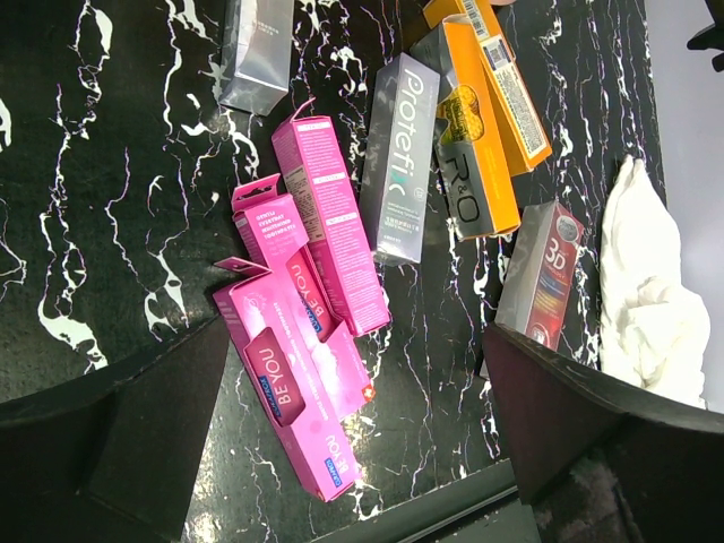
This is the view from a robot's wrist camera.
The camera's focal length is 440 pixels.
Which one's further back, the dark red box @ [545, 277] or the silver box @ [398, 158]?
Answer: the dark red box
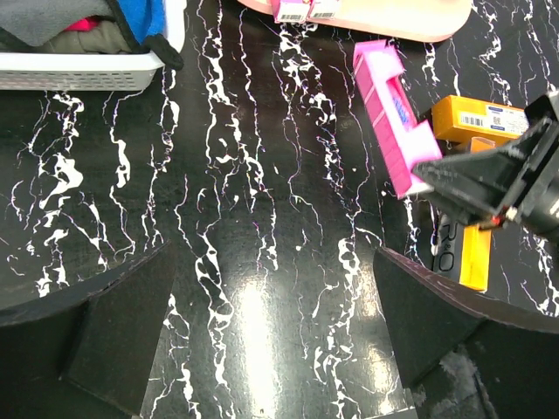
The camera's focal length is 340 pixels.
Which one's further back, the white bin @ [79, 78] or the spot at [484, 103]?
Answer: the spot at [484, 103]
